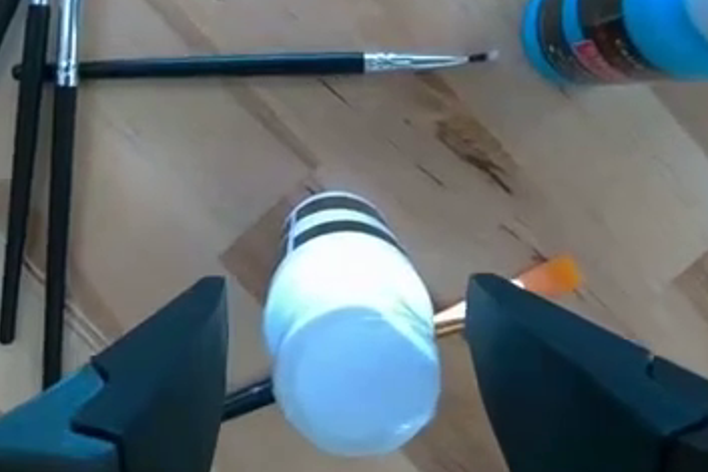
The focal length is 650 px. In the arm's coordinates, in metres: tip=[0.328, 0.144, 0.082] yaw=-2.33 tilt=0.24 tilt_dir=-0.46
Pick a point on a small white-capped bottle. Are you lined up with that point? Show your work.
Small white-capped bottle: pixel (341, 336)
Spot straight below the gripper: (360, 296)
Gap right in the picture ≈ -0.003 m
Gap up in the picture ≈ -0.004 m
Picture right, in the arm's axes = (cos(yaw), sin(yaw)) = (cos(-2.33), sin(-2.33)) = (-0.688, -0.725)
Picture up, in the arm's axes = (-sin(yaw), cos(yaw)) = (0.725, -0.688)
Move = gap right × picture right + gap up × picture up = -0.003 × (-0.688, -0.725) + (-0.004) × (0.725, -0.688) = (-0.001, 0.005) m
Target = tip + move = (0.328, 0.144) + (-0.001, 0.005) = (0.327, 0.149) m
Length of the move = √((-0.001)² + 0.005²) = 0.005 m
Lined up (within 0.02 m)? 0.005 < 0.02, so yes
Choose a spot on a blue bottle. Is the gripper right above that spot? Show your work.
Blue bottle: pixel (646, 7)
Spot straight below the gripper: (360, 296)
Gap right in the picture ≈ 0.055 m
Gap up in the picture ≈ 0.051 m
Picture right, in the arm's axes = (cos(yaw), sin(yaw)) = (cos(-2.33), sin(-2.33)) = (-0.688, -0.725)
Picture up, in the arm's axes = (-sin(yaw), cos(yaw)) = (0.725, -0.688)
Move = gap right × picture right + gap up × picture up = 0.055 × (-0.688, -0.725) + 0.051 × (0.725, -0.688) = (-0.001, -0.075) m
Target = tip + move = (0.328, 0.144) + (-0.001, -0.075) = (0.327, 0.069) m
Length of the move = √((-0.001)² + (-0.075)²) = 0.075 m
Lined up (within 0.02 m)? 0.075 ≥ 0.02, so no
